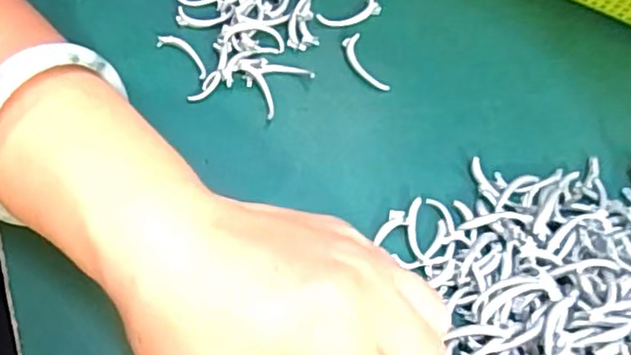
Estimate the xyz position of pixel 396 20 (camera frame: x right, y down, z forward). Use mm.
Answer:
(37, -75, 314)

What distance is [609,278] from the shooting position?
0.819 ft

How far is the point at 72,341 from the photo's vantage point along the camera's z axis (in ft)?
0.732

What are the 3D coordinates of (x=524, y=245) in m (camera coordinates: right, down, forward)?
(0.081, 0.027, 0.259)

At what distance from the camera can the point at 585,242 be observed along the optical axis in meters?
0.262

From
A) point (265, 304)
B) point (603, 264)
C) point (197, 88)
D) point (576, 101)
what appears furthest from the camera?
point (576, 101)

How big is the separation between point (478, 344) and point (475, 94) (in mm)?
118

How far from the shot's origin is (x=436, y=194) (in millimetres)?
273

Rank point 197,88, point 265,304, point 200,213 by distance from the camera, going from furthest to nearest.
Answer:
point 197,88
point 200,213
point 265,304

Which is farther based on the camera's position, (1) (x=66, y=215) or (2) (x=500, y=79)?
(2) (x=500, y=79)

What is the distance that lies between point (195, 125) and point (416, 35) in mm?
116

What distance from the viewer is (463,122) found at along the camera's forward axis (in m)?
0.294

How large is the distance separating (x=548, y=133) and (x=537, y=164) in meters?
0.018

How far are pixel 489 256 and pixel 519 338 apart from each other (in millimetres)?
34

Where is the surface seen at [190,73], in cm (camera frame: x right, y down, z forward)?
(-5.7, -4.7, 28.1)

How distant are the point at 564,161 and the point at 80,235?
0.206 meters

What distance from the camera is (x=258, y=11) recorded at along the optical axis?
11.75 inches

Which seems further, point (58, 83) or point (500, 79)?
point (500, 79)

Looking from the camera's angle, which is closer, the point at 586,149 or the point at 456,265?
the point at 456,265

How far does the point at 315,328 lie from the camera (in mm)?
171

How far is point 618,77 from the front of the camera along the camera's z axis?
315mm

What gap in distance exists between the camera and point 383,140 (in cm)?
28.3

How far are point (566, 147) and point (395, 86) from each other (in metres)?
0.078
